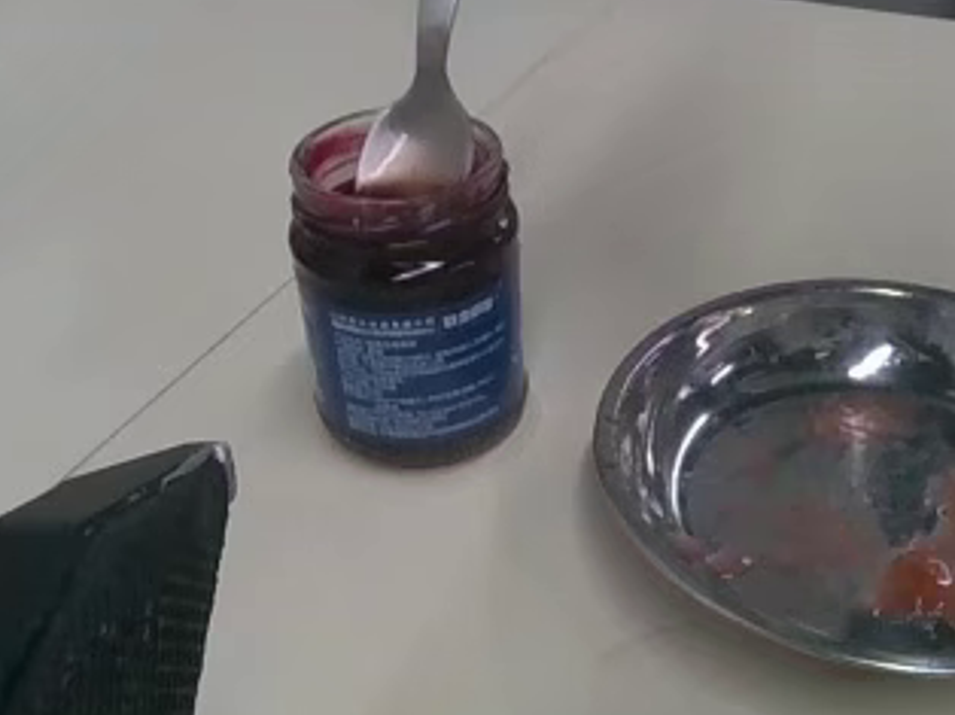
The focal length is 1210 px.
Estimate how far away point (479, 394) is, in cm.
30.2
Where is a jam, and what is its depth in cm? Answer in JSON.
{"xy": [409, 257], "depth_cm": 27.4}
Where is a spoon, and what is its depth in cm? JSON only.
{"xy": [433, 1], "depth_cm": 27.0}
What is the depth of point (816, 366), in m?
0.326
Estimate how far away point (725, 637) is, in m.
0.264
